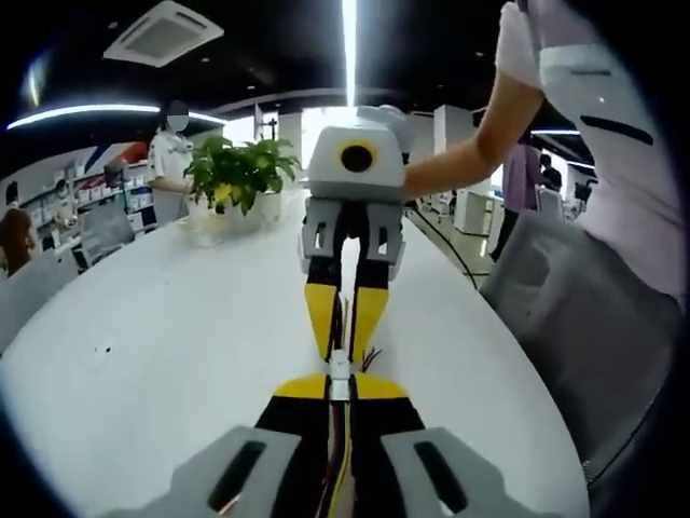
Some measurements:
(1) how far away is the JST connector seen at (340,367) from the camera in this shot
In centimetres, please. Roughly is fine.
Solution: 12
(2) What is the true 3D distance from pixel (352,99) to the JST connector seen at (340,367)? In centimetres, please. Roughly is fine.
Solution: 579
(3) Depth reading at pixel (377,92)? In centimetres, please. Roughly is fine.
Solution: 391
